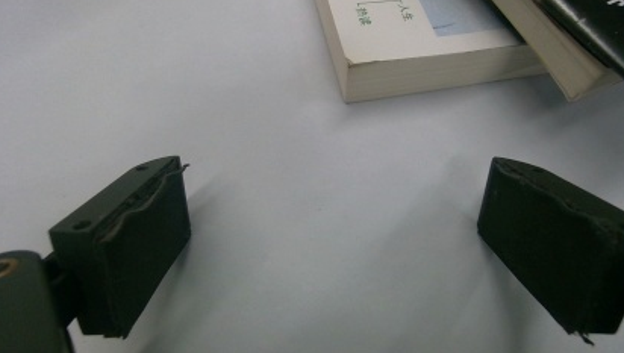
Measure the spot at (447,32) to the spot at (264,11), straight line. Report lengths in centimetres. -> 7.3
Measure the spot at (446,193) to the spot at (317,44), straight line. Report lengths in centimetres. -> 7.4
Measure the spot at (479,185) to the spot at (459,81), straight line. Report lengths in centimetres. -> 3.9
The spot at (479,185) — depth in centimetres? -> 10.4
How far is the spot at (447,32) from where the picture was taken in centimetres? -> 10.7
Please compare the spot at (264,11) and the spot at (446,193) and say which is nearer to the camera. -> spot at (446,193)
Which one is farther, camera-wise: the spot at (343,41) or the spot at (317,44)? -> spot at (317,44)
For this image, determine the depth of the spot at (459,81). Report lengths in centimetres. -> 11.7
